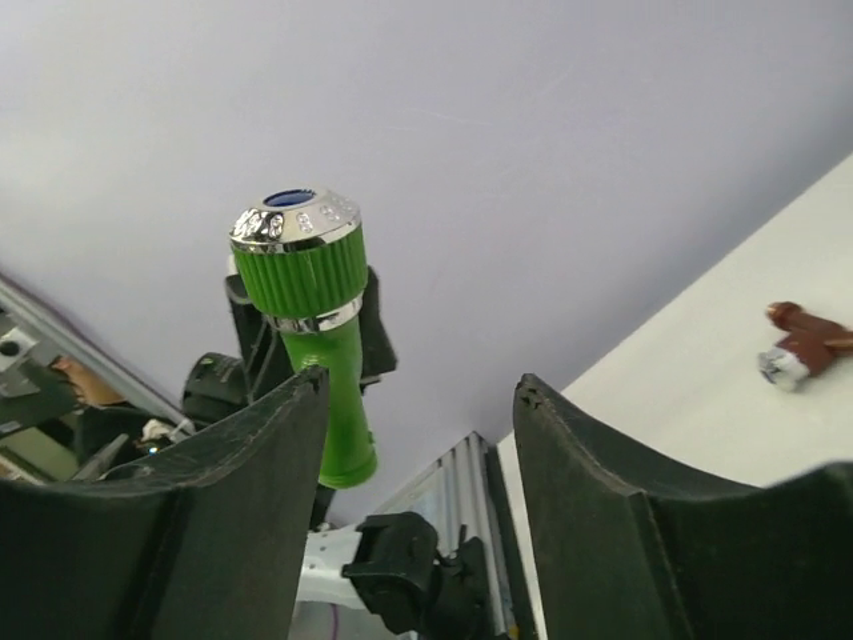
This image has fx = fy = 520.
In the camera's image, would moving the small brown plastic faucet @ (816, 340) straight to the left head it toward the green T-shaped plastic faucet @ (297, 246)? yes
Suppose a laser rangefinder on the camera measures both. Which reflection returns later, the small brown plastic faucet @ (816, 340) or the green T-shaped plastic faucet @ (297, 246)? the small brown plastic faucet
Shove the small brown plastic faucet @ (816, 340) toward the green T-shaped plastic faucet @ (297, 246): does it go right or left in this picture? left
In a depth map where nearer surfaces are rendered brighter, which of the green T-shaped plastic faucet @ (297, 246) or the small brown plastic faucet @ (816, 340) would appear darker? the small brown plastic faucet
